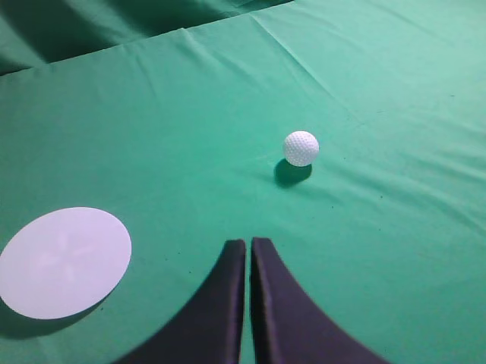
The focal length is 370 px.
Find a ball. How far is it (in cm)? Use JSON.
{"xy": [301, 144], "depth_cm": 40.3}
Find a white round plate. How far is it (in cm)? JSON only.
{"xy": [66, 259], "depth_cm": 35.7}
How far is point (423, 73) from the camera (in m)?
0.541
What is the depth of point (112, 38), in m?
0.667
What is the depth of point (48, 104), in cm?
54.6
